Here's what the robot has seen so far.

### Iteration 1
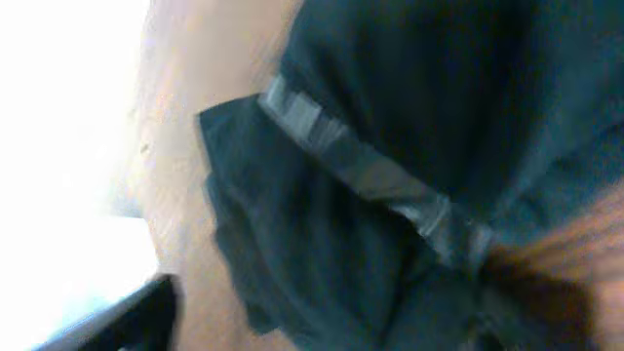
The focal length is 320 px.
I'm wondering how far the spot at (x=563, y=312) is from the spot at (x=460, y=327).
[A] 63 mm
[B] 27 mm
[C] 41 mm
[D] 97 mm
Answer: [B] 27 mm
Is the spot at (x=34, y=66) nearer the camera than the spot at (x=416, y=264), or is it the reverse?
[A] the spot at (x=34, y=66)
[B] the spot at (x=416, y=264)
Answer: [B] the spot at (x=416, y=264)
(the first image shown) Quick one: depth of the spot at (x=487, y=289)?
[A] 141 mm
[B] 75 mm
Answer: [B] 75 mm
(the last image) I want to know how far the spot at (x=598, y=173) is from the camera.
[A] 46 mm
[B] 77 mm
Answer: [B] 77 mm

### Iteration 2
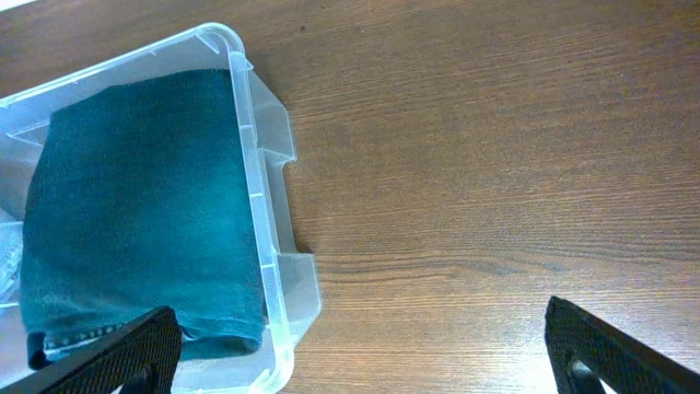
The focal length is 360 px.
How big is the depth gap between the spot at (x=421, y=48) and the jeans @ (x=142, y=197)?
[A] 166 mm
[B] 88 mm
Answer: [B] 88 mm

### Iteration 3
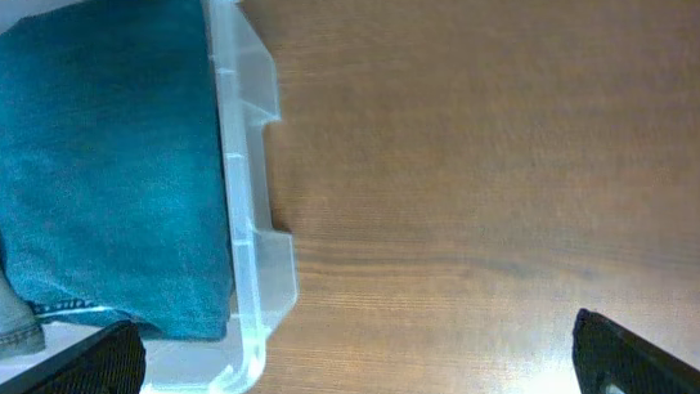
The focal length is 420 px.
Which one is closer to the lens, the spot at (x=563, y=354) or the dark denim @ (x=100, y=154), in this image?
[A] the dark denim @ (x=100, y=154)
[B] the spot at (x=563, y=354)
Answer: [B] the spot at (x=563, y=354)
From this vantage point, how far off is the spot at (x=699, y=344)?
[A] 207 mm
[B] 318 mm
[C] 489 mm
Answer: [B] 318 mm
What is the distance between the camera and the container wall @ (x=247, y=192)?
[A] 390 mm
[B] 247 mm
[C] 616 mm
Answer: [B] 247 mm

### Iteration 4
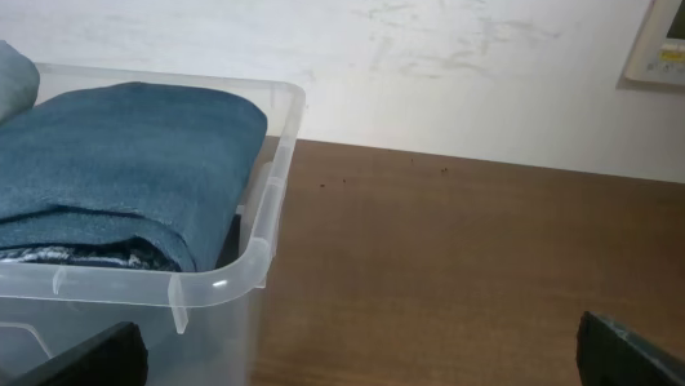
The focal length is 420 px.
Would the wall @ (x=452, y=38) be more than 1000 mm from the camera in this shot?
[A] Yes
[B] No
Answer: [B] No
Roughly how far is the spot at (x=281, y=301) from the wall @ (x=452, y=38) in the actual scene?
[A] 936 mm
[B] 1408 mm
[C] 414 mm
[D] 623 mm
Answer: [C] 414 mm
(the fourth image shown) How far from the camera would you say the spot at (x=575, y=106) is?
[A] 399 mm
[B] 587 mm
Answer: [B] 587 mm
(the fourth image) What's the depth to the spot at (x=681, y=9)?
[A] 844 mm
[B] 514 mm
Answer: [B] 514 mm
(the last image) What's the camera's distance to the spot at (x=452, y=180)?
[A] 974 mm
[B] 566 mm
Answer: [B] 566 mm
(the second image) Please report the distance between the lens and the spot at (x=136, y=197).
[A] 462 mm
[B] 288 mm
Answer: [B] 288 mm
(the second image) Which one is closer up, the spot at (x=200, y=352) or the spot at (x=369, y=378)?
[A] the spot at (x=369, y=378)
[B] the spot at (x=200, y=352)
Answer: [B] the spot at (x=200, y=352)
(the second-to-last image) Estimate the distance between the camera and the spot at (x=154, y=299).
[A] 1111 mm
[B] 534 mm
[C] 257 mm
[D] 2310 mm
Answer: [C] 257 mm
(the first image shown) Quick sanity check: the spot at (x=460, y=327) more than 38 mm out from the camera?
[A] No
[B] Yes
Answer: [B] Yes
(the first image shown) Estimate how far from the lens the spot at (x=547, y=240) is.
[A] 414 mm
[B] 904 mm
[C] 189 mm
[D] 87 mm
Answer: [D] 87 mm
